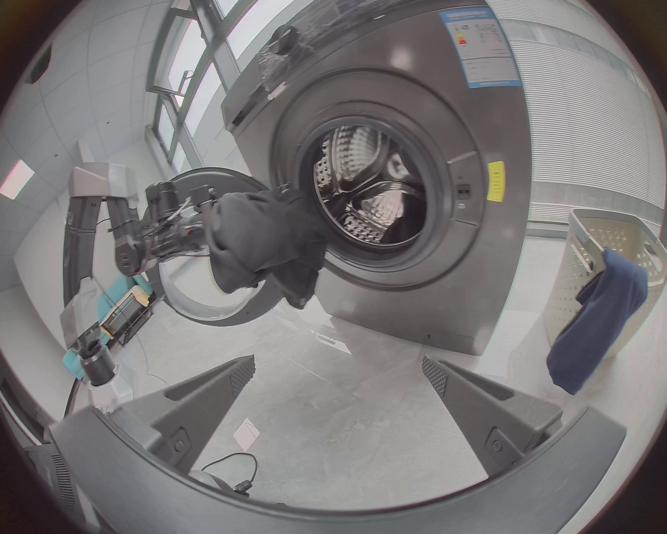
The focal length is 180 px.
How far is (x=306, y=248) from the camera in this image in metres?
0.25

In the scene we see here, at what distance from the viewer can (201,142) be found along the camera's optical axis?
1.64 m

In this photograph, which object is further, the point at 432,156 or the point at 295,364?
the point at 295,364

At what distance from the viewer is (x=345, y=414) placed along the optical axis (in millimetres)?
418

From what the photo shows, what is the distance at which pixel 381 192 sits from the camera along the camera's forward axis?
0.59m

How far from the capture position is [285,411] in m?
0.47

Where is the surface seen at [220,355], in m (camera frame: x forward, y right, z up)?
(0.760, -0.572, -0.453)

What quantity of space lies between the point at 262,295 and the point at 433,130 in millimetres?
534

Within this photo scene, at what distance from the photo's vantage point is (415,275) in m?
0.36

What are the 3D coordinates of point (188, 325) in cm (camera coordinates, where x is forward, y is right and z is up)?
(110.6, -111.6, -45.2)

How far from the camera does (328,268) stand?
0.52 metres

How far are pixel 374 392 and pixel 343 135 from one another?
2.670ft

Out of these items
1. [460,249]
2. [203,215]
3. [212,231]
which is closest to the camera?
[212,231]

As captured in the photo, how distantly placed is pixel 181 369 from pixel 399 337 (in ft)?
3.79

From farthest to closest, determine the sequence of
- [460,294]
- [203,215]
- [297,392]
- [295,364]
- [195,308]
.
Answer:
[295,364] > [297,392] > [195,308] > [460,294] > [203,215]

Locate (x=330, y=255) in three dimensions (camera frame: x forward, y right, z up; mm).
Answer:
(487, -10, 30)

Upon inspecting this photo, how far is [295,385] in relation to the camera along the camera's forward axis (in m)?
0.54

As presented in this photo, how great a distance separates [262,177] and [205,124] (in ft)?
6.79

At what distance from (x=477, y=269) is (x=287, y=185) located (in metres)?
0.44

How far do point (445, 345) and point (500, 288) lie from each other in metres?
0.26

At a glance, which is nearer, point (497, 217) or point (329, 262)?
point (497, 217)

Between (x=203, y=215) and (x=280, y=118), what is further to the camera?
(x=280, y=118)

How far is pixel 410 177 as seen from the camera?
0.49m
